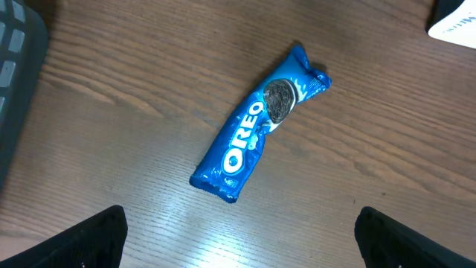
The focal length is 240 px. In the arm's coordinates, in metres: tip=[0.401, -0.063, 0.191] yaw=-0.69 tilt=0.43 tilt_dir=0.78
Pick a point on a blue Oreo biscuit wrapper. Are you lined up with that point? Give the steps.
Blue Oreo biscuit wrapper: at (296, 81)
Going straight down, the gripper lands at: (231, 159)
Gap right in the picture ~ 0.069 m
Gap up in the picture ~ 0.086 m
Picture right, in the arm's axes = (cos(yaw), sin(yaw)) = (cos(-0.69), sin(-0.69)) = (0.771, -0.637)
Picture up, in the arm's axes = (-sin(yaw), cos(yaw)) = (0.637, 0.771)
Move = gap right * picture right + gap up * picture up = 0.069 * (0.771, -0.637) + 0.086 * (0.637, 0.771) = (0.108, 0.022) m
Target = tip + move = (0.401, -0.063) + (0.108, 0.022) = (0.509, -0.041) m
Length of the move = sqrt(0.108**2 + 0.022**2) = 0.110 m
Lined up (within 0.02 m)? 0.110 >= 0.02, so no
